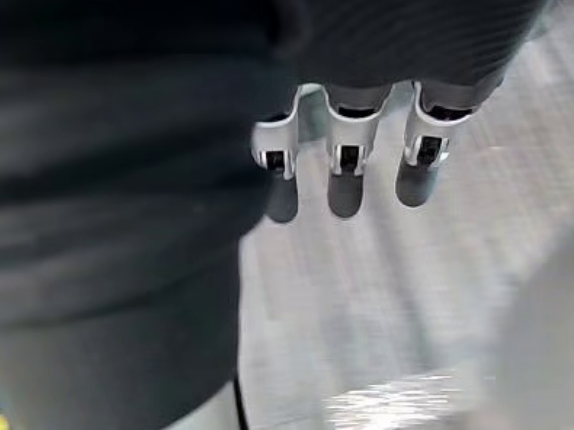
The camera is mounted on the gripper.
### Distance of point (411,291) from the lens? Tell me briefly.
Seen from the camera, point (411,291) lies at a depth of 56.5 centimetres.

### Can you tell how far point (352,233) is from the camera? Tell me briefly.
The depth of point (352,233) is 63.2 centimetres.

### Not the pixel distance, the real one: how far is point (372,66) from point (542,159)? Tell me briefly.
Point (372,66) and point (542,159) sit about 56.4 centimetres from each other.

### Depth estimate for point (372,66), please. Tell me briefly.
The depth of point (372,66) is 7.4 centimetres.

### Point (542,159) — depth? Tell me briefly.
Along the camera's viewing axis, point (542,159) is 54.0 centimetres out.

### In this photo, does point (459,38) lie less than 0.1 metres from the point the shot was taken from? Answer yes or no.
Yes.

